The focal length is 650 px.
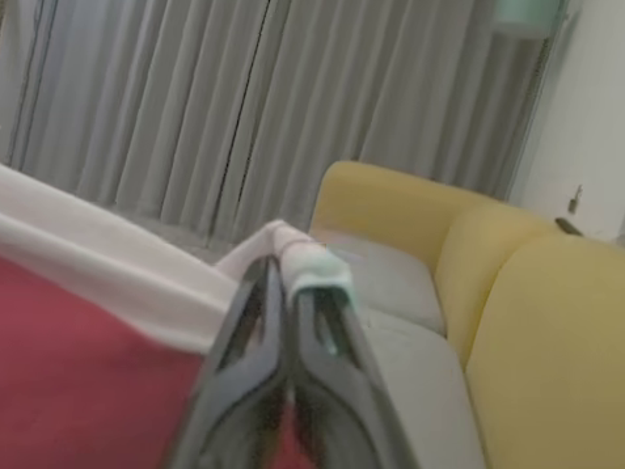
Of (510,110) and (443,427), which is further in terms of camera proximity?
(510,110)

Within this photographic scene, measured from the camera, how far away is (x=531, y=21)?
9.730 ft

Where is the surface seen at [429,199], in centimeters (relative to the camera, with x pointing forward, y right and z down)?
(279.7, 49.8, -14.9)

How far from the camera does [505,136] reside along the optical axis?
355.8 centimetres

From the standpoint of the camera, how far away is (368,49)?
3592mm

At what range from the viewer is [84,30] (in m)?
3.773

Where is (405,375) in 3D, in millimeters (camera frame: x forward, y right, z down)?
(1178, 167, 254)

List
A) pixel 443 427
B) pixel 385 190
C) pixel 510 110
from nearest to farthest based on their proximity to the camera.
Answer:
1. pixel 443 427
2. pixel 385 190
3. pixel 510 110

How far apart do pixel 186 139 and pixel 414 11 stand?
147.5cm

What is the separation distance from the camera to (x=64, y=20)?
3.782 m

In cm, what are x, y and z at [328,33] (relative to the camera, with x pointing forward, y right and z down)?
(361.0, 8.6, -112.8)

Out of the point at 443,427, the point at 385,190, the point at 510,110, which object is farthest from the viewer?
the point at 510,110

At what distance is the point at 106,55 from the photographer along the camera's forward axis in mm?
3772

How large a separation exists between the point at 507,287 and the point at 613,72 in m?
1.176

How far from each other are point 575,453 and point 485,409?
484 millimetres

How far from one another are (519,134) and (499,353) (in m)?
2.546

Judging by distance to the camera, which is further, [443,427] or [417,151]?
[417,151]

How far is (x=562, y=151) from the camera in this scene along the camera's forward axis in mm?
2594

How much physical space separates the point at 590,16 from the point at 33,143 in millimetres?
3104

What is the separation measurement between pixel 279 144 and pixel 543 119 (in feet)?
4.627

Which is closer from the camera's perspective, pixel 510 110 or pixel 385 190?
pixel 385 190

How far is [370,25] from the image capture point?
358.1cm

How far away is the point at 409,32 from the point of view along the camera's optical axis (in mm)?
3559
